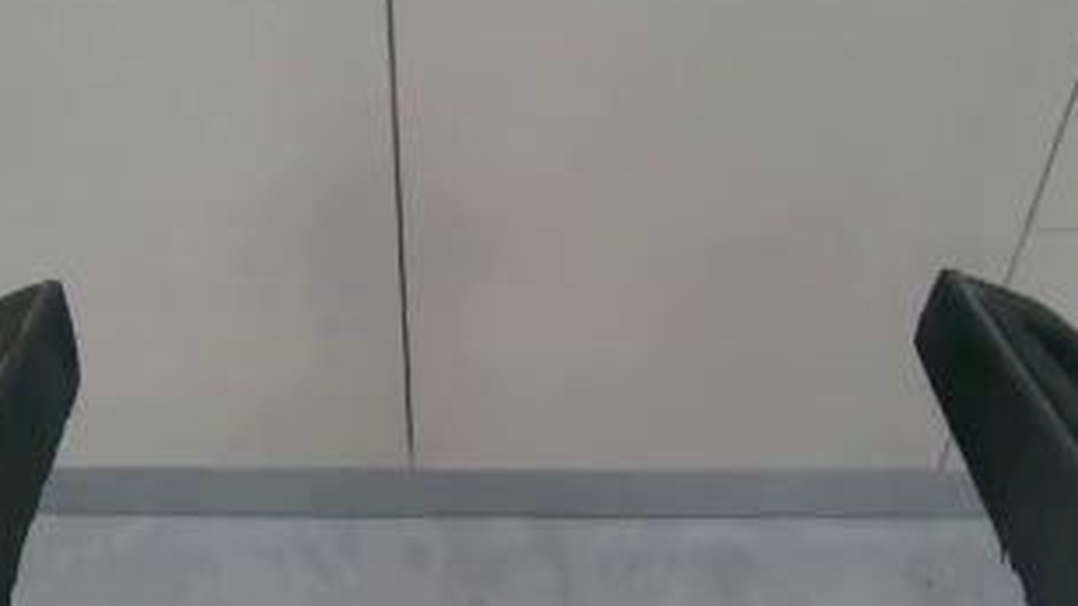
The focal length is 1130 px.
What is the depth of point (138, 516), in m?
1.004
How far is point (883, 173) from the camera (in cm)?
72.0
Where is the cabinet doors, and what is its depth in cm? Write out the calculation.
Location: (708, 75)
Opposite edges: (400, 96), (1065, 96)
Size in pixels = 1065 − 400 = 665 px
Physical size ≈ 40.6 cm
Depth = focal length × physical size ÷ size in pixels = 1130 × 40.6 ÷ 665 = 69.0 cm
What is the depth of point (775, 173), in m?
0.723
